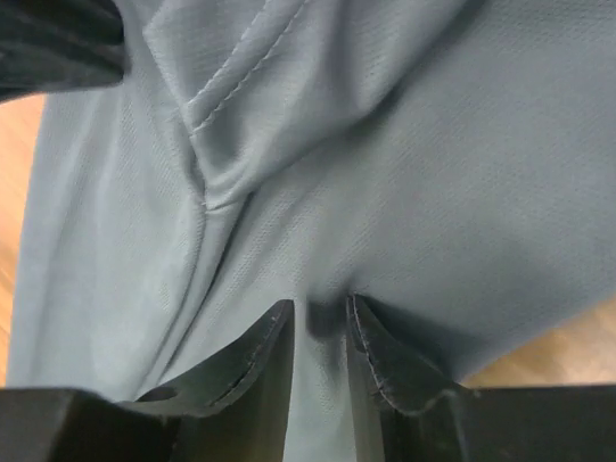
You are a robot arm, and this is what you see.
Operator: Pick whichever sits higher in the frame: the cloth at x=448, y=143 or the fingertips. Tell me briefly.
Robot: The cloth at x=448, y=143 is higher in the frame.
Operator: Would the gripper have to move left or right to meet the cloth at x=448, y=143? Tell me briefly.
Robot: Right!
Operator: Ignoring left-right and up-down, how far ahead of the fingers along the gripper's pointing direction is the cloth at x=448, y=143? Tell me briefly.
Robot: It's 0.021 m.
